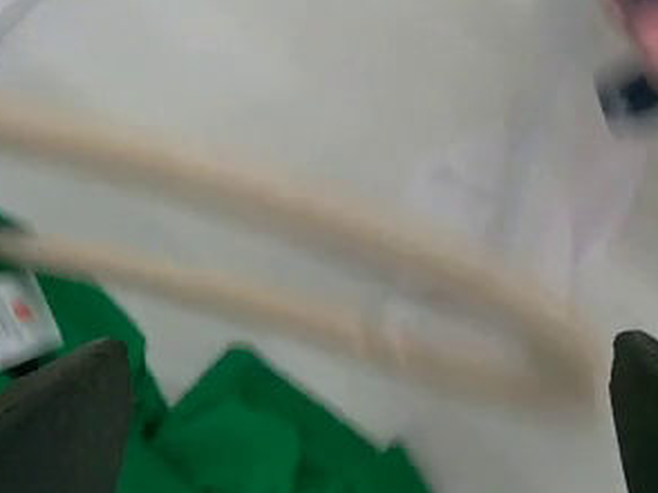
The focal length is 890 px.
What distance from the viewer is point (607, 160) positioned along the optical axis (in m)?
0.511

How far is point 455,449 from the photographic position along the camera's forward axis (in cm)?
51.4

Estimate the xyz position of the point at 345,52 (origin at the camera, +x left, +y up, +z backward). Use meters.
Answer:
(-0.014, 0.158, -0.722)

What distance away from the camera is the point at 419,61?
0.711 metres

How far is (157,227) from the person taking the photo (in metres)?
0.627

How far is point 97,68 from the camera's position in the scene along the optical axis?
727 mm

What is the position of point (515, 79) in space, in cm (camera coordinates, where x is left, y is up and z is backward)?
(-14.8, 13.2, -69.2)

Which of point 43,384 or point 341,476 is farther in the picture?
point 341,476

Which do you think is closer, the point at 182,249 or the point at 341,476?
the point at 341,476

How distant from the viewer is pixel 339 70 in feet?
2.328

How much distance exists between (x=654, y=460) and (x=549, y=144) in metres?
0.310

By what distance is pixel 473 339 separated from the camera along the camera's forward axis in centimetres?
54.7

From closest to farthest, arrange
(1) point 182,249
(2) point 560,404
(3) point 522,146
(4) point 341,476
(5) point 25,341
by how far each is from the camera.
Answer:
(5) point 25,341, (3) point 522,146, (4) point 341,476, (2) point 560,404, (1) point 182,249

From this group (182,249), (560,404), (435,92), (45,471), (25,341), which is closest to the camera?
(45,471)

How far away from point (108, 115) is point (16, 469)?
61.4 cm

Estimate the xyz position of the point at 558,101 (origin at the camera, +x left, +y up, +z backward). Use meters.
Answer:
(-0.105, 0.066, -0.397)

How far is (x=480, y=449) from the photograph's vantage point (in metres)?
0.513

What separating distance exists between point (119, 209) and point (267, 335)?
15.4 cm

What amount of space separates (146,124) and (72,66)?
9.6 cm

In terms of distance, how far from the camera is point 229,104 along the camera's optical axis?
0.694 meters

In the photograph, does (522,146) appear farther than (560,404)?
No

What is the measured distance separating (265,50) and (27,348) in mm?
446

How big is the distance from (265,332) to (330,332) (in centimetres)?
4.1
